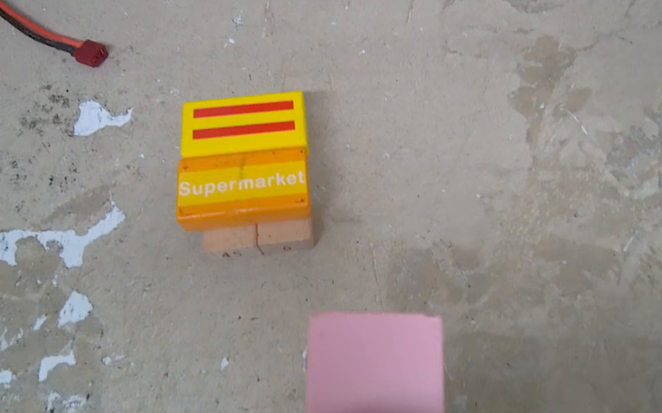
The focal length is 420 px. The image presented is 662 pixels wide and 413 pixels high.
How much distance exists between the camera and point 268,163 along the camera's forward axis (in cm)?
19.6

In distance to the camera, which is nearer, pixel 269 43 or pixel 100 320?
pixel 100 320

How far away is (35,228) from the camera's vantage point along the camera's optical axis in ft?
0.733

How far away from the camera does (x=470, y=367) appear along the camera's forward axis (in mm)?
187

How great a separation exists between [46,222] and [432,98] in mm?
210

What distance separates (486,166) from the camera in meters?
0.221

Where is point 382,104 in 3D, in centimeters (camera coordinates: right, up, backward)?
(3.0, 5.3, -23.8)

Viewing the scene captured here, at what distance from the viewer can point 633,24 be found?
0.251 m

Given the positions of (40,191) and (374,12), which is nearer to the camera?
(40,191)

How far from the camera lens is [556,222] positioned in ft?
0.683

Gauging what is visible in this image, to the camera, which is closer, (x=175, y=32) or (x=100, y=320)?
(x=100, y=320)

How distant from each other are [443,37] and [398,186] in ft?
0.324

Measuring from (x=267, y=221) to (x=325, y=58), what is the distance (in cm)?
10.6

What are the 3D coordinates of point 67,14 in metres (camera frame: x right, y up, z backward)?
(-0.159, 0.109, -0.273)

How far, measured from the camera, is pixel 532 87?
238 mm

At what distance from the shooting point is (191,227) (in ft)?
0.645

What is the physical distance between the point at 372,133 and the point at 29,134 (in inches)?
7.27

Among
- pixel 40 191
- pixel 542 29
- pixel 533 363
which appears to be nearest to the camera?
pixel 533 363

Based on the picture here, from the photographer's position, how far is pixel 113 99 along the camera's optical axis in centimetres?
24.9

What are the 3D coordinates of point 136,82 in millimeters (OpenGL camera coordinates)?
(-109, 66, -252)

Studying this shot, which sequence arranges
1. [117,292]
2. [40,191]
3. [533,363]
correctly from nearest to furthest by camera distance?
1. [533,363]
2. [117,292]
3. [40,191]

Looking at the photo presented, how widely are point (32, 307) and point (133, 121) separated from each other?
0.099 m

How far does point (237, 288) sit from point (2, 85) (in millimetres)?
179
